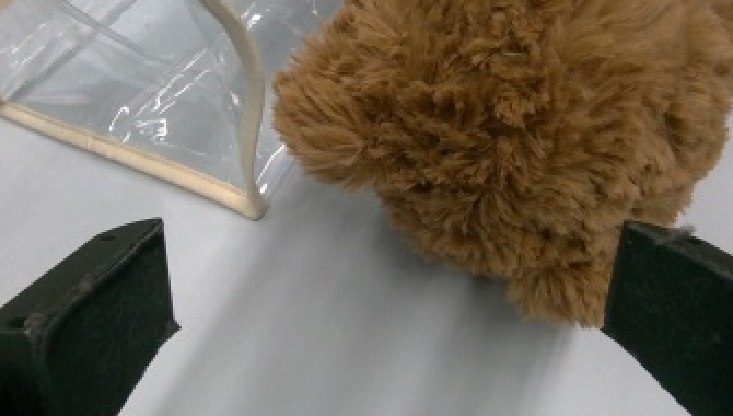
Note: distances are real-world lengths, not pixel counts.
What distance separates the spot at pixel (423, 228) from the spot at pixel (655, 298)? Tell me briefly.
=> 3.2 in or so.
how far away is the spot at pixel (309, 149) from the spot at pixel (537, 117)
Tell me briefly.
=> About 2.7 in.
Which is further into the scene, the spot at pixel (309, 149) or the spot at pixel (655, 298)? Tell me briefly.
=> It's the spot at pixel (309, 149).
What's the front-to-back distance from the spot at pixel (720, 325) to the spot at pixel (537, 117), relative to the camera? Tell me briefly.
=> 1.9 in.
Which lies at a shorter distance from the camera: the spot at pixel (103, 342) or the spot at pixel (270, 233)? Tell me briefly.
=> Pretty sure it's the spot at pixel (103, 342).
